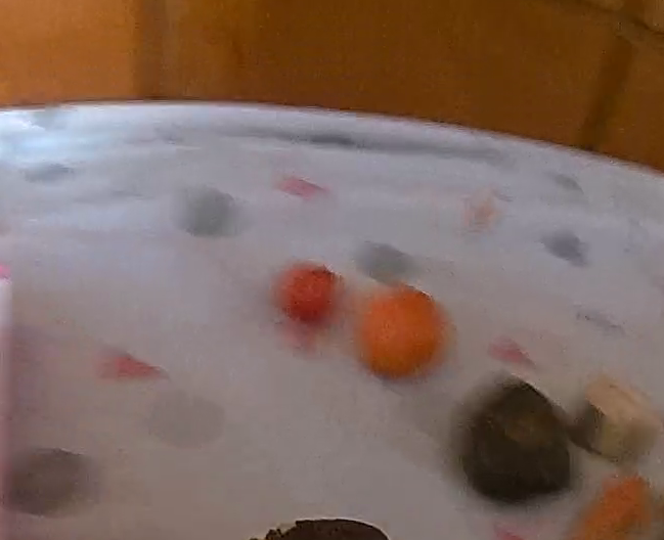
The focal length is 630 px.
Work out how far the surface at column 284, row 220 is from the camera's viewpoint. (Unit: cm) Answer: 34.3cm
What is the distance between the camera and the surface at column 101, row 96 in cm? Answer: 44.2cm
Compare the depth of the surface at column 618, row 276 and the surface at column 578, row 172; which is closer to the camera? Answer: The surface at column 618, row 276
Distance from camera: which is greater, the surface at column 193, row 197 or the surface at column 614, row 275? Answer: The surface at column 614, row 275
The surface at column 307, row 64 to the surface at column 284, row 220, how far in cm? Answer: 18.5cm
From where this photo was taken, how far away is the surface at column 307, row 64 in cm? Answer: 47.0cm
